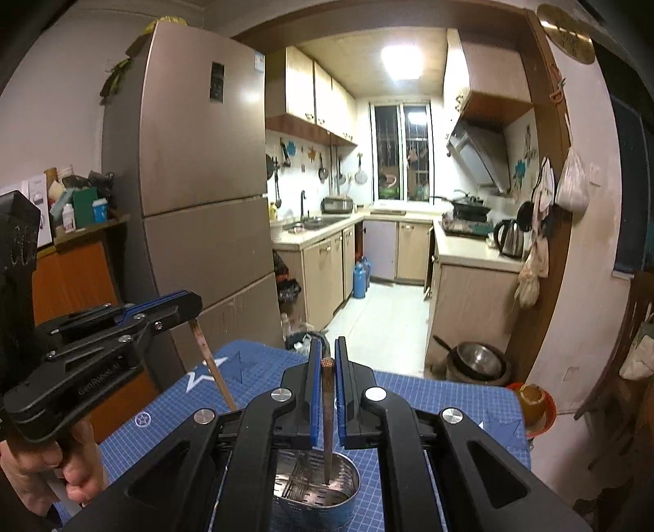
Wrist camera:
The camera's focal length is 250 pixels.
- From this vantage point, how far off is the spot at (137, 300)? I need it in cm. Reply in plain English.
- The spot at (137, 300) appears at a camera distance of 77.5 centimeters.
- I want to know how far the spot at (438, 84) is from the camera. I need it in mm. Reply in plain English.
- The spot at (438, 84) sits 1901 millimeters from the camera.
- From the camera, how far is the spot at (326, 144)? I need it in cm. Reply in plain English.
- The distance from the camera to the spot at (326, 144) is 269.9 centimeters.
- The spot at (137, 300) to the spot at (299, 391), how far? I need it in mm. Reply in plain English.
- Between the spot at (137, 300) and the spot at (299, 391), the distance is 998 millimeters.
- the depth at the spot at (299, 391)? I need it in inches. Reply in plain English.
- From where the picture was taken, the spot at (299, 391) is about 3.4 inches away.
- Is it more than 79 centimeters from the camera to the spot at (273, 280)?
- Yep
